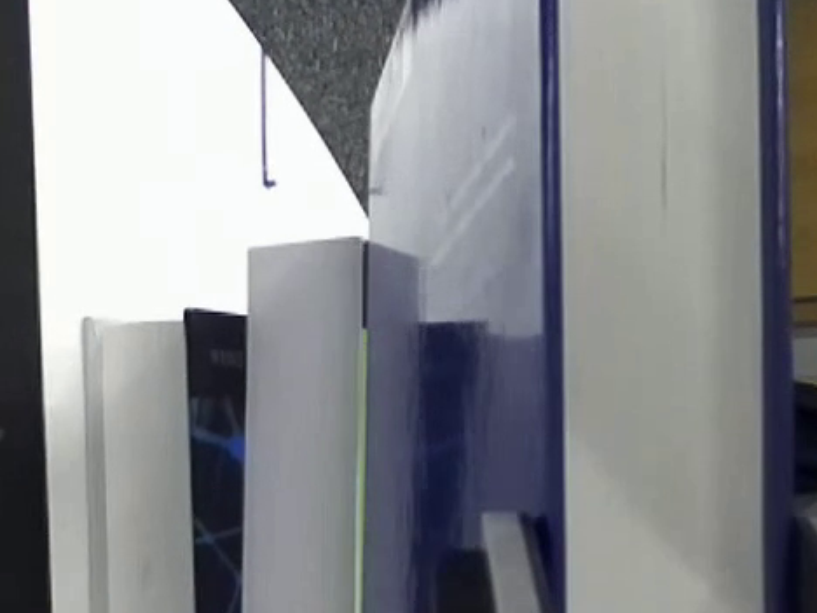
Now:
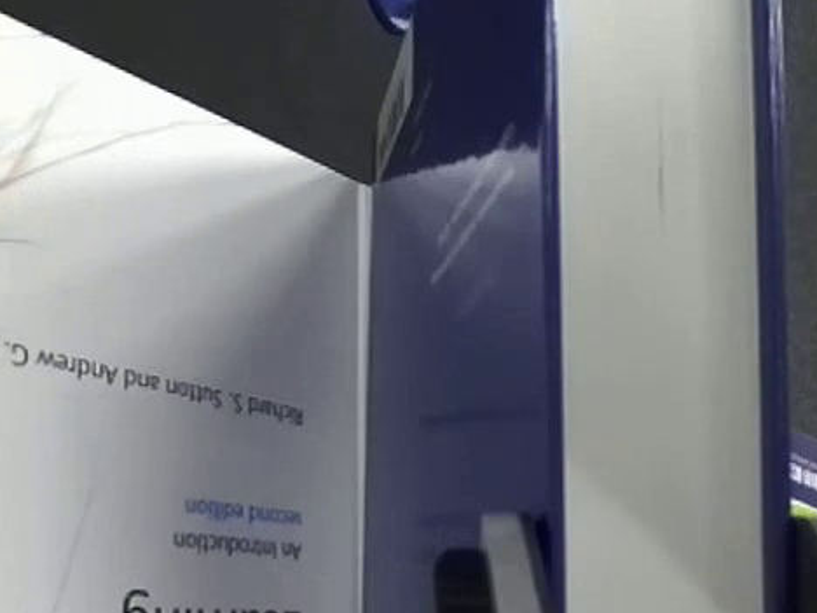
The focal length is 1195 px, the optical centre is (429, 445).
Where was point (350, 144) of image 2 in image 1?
out of view
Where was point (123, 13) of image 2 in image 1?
out of view
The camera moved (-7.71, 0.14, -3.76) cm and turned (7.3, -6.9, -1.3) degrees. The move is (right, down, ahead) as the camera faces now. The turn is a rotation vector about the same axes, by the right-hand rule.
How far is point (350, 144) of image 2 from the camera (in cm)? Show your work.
In image 1: out of view, so can't triangulate
Depth ≈ 41.4 cm
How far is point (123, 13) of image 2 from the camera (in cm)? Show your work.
In image 1: out of view, so can't triangulate
Depth ≈ 33.8 cm
